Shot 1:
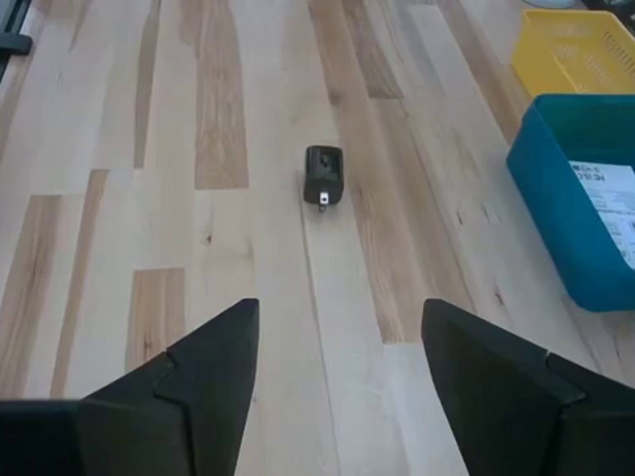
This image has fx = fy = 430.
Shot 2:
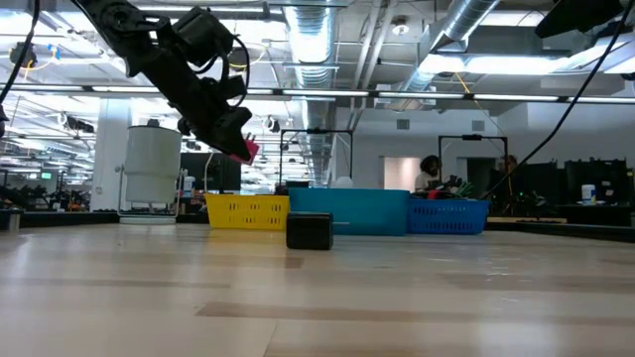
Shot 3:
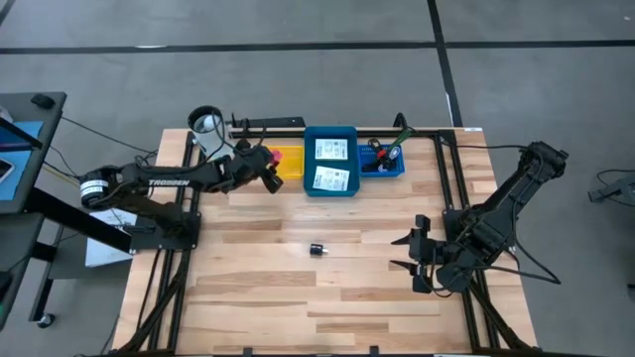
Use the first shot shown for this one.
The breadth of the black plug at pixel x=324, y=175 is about 3.1 cm.
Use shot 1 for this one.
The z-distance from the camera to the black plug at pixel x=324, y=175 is 34.6 cm.
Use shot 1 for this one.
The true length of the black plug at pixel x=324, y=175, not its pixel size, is 5.4 cm.
